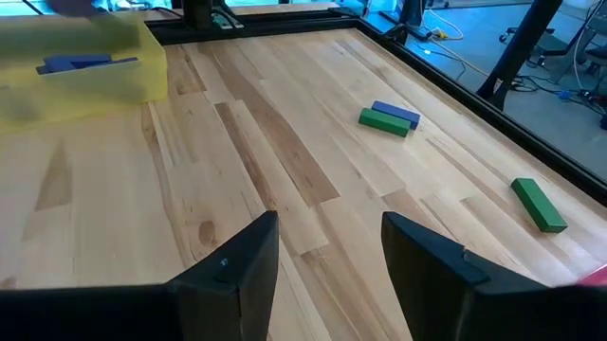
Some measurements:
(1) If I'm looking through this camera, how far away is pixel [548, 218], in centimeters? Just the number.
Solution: 35.8
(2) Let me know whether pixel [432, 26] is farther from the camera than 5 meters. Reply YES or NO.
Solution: NO.
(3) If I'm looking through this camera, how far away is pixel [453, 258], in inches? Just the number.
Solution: 2.8
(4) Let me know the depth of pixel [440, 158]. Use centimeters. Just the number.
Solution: 43.4
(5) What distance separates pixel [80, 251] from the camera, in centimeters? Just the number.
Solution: 27.8
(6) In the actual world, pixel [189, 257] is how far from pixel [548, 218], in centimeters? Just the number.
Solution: 40.0
